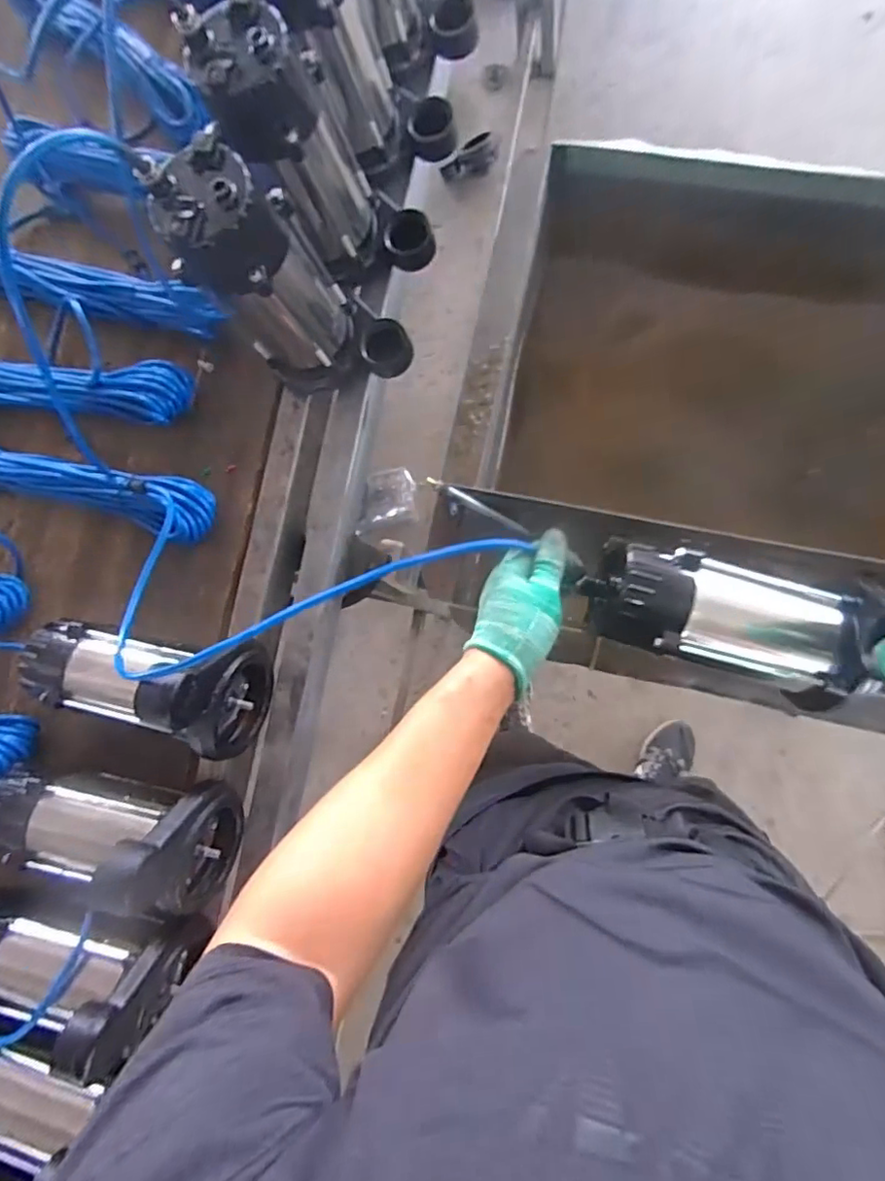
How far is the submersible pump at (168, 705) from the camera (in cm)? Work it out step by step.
Edge pixels: (18, 673), (271, 699)
Physical span ≈ 25.5 cm
Span in the image = sqrt((271 - 18)^2 + (699 - 673)^2) = 254 px
Focal length ≈ 570 px
Distance = focal length * physical span / span in the image = 570 * 25.5 / 254 = 57.2 cm
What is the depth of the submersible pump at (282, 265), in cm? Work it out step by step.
Edge pixels: (133, 150), (346, 383)
Physical span ≈ 29.8 cm
Span in the image = sqrt((346 - 133)^2 + (383 - 150)^2) = 316 px
Distance = focal length * physical span / span in the image = 570 * 29.8 / 316 = 53.8 cm
